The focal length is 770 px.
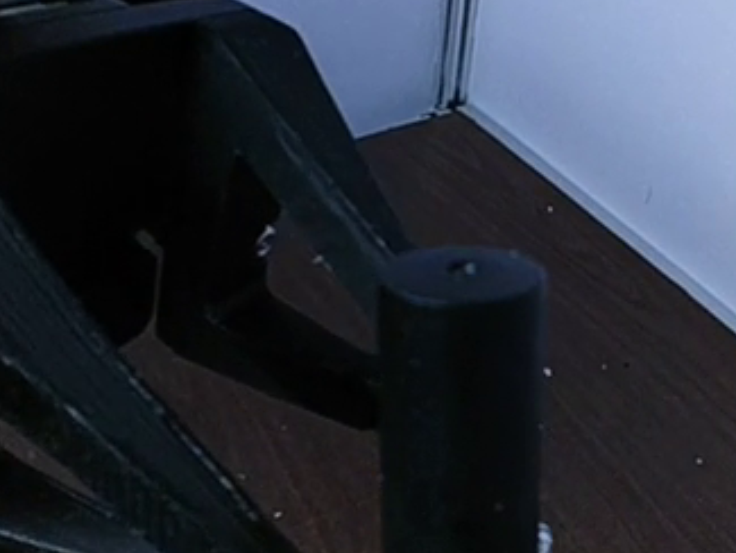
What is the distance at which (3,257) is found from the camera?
75 millimetres

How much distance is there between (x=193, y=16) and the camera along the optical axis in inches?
4.62

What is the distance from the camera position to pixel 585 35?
2.340 ft

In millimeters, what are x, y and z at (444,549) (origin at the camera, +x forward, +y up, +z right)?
(68, -25, 7)

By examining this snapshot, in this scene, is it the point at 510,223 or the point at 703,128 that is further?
the point at 510,223

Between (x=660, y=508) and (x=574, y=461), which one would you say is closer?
(x=660, y=508)

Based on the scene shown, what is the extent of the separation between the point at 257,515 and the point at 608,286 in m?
0.63

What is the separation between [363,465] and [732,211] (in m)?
0.39

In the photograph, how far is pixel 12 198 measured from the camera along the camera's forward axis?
4.13 inches

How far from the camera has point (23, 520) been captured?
92mm

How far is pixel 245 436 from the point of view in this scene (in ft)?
1.77

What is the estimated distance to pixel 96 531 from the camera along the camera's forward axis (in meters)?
0.09

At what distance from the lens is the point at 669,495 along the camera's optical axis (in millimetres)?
503

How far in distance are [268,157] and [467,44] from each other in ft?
2.68

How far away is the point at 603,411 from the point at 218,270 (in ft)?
1.58

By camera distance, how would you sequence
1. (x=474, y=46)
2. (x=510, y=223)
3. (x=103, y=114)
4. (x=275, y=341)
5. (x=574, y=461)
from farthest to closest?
(x=474, y=46) > (x=510, y=223) > (x=574, y=461) > (x=275, y=341) > (x=103, y=114)

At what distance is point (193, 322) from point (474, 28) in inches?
31.22

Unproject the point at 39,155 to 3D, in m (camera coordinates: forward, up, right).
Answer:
(0.105, 0.017, -0.049)

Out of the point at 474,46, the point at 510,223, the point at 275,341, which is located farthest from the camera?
the point at 474,46

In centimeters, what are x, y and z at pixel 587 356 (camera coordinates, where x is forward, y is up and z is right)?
(60.4, -6.6, 17.7)

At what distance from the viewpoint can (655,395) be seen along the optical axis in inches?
22.60

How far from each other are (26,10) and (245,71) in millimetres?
36

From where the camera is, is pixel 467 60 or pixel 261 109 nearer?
pixel 261 109
